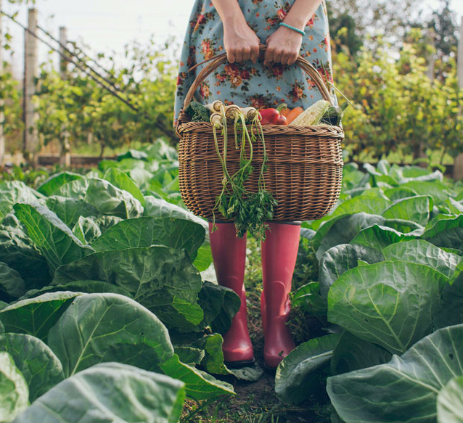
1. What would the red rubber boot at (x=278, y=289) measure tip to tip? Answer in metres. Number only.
0.38
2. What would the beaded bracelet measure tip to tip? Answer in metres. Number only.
0.07
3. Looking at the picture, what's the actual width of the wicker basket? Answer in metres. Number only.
0.42
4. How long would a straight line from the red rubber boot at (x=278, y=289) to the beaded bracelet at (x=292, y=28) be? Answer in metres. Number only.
0.68
